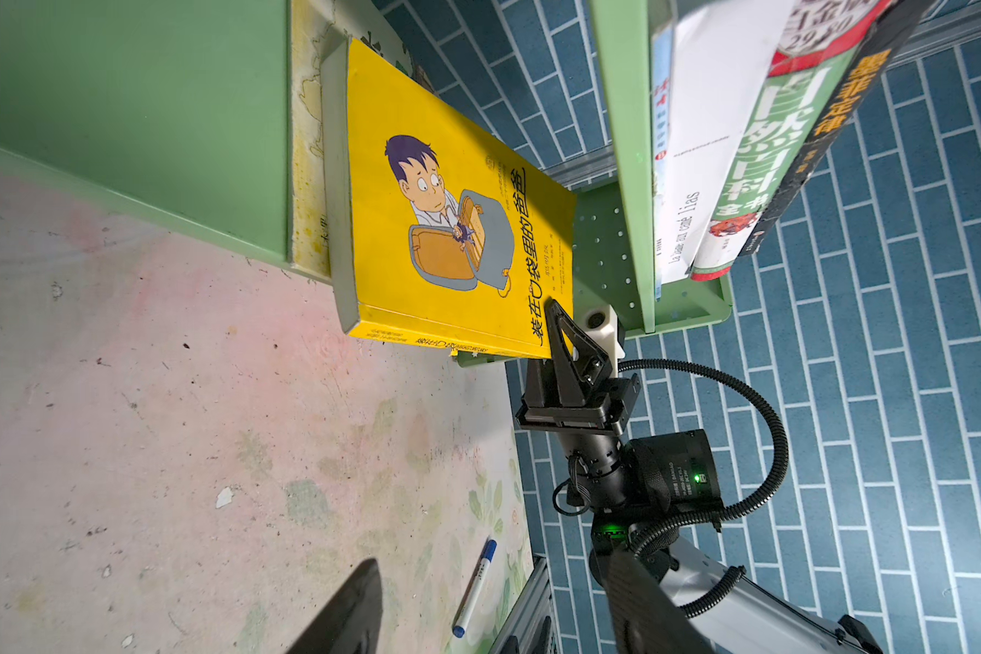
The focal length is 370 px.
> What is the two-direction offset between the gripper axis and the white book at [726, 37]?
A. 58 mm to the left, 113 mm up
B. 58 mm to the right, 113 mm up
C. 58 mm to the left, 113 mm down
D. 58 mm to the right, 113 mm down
B.
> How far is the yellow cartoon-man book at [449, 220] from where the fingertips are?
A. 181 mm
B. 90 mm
A.
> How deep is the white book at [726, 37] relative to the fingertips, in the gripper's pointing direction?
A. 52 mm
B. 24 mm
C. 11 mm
A.
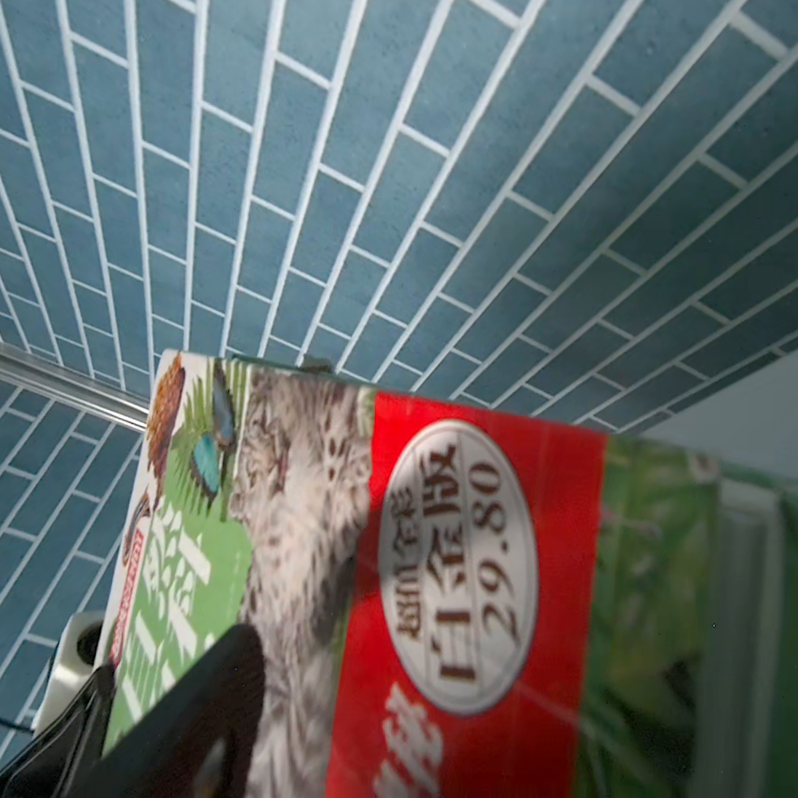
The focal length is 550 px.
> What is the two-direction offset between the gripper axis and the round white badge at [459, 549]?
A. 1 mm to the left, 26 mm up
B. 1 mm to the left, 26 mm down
A.
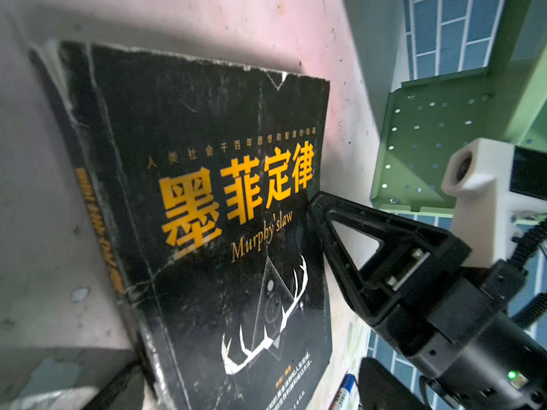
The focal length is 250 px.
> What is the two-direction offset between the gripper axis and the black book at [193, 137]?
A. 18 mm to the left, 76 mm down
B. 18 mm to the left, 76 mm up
B.
